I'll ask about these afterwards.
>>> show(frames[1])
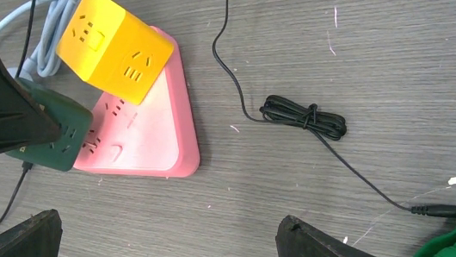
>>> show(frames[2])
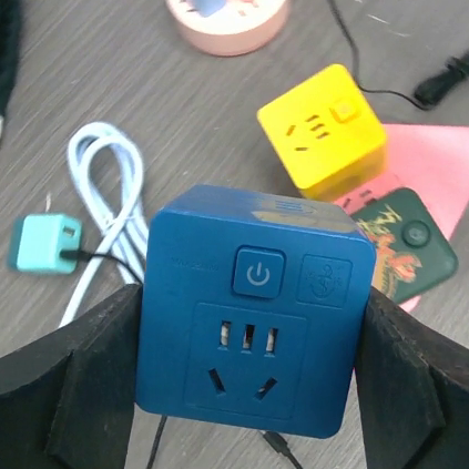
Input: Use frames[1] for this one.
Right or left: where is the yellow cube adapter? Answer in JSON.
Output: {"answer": "left"}
